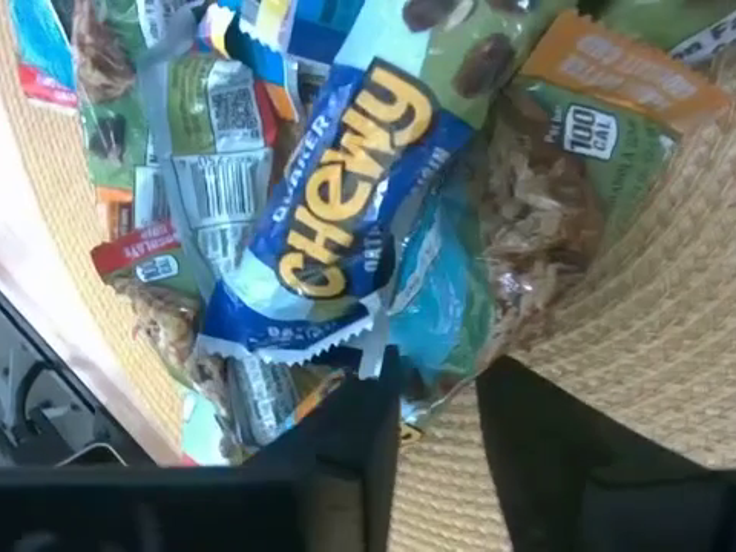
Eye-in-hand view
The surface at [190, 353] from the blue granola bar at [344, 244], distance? 61 millimeters
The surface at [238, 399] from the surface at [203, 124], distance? 61 millimeters
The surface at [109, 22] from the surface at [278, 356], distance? 95 millimeters
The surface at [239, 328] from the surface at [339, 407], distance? 40 millimeters
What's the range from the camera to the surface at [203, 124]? 108 millimeters
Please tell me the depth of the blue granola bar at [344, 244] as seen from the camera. 90 millimeters
